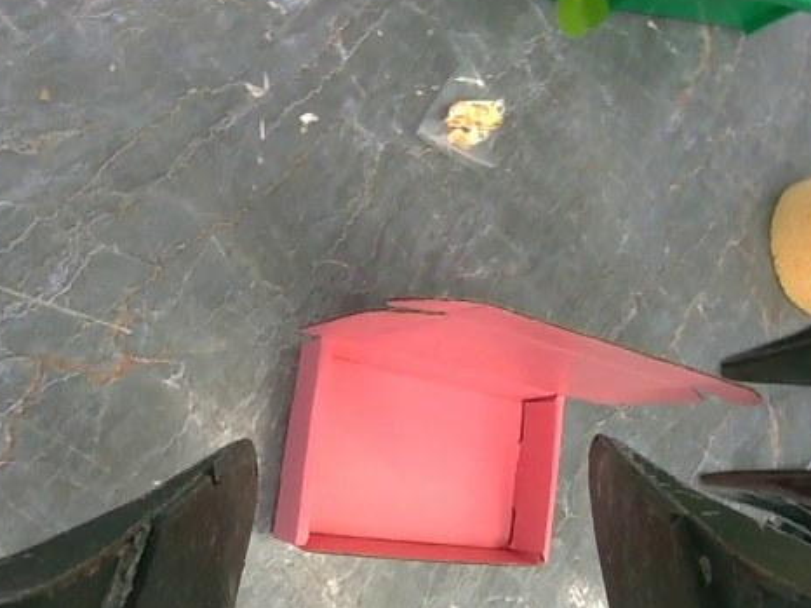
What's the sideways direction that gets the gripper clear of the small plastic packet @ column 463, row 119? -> left
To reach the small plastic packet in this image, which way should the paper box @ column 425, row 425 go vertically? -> up
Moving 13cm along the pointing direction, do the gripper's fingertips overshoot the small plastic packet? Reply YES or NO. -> NO
